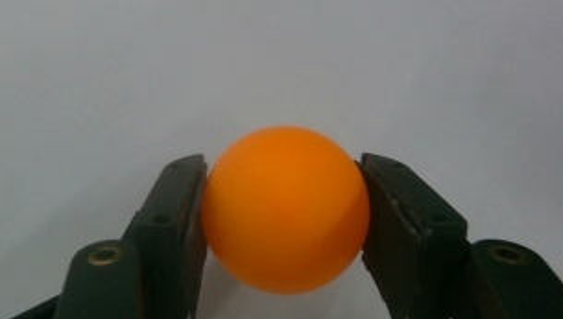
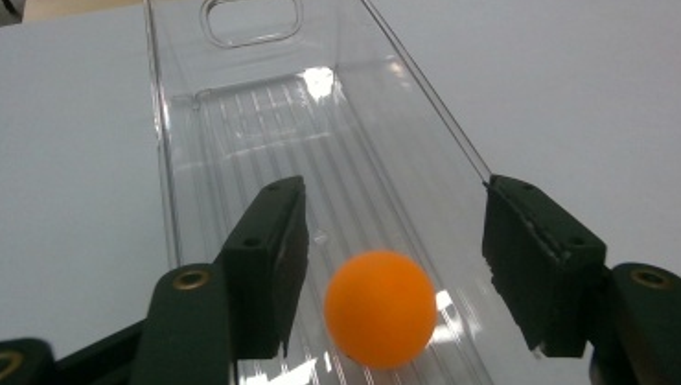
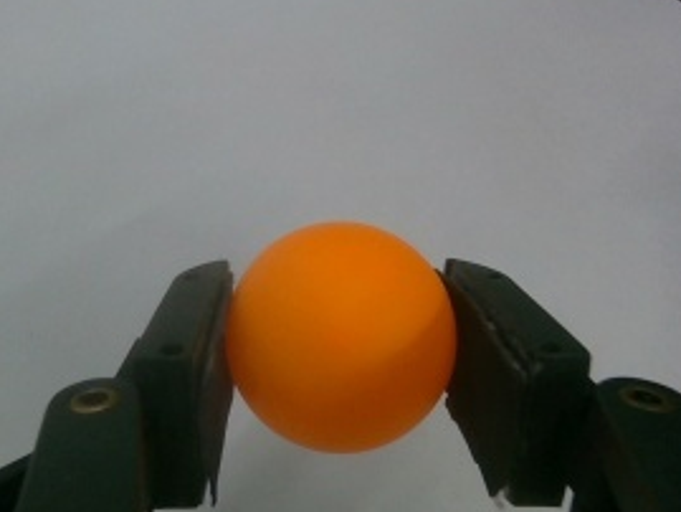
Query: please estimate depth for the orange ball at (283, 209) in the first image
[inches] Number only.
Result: 2.8
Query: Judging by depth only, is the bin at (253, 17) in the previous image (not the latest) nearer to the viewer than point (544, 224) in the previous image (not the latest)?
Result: No.
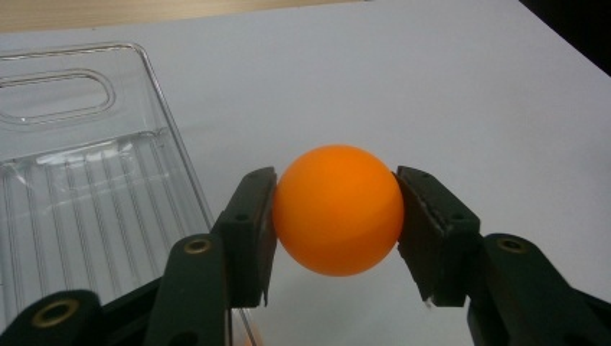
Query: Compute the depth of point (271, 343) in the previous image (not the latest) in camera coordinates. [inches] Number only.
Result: 3.1
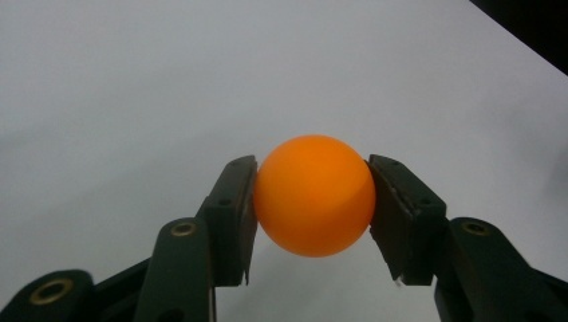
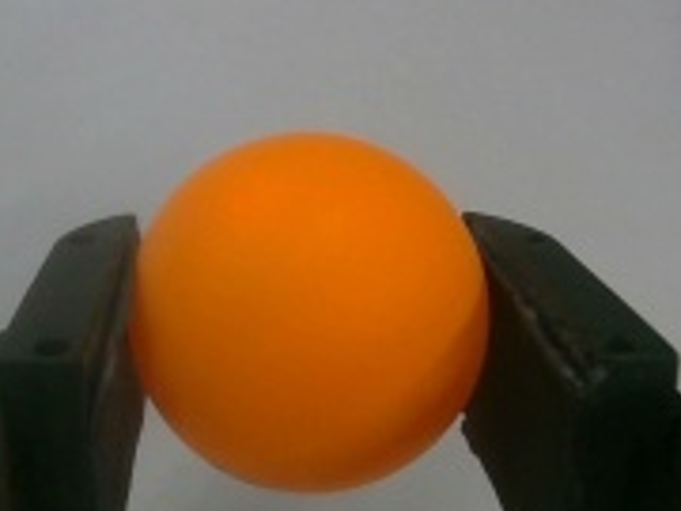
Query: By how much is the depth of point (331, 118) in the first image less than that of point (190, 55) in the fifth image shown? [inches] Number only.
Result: 2.1
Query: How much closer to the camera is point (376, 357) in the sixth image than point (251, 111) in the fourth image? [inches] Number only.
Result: 7.2
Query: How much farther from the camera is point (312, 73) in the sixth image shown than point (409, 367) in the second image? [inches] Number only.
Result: 2.5
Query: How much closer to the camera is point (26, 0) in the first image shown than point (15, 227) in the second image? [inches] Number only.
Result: 1.5
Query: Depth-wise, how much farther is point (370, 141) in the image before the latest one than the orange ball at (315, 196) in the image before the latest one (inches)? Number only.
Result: 6.6
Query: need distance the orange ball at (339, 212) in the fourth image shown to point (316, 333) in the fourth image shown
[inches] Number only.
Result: 5.4
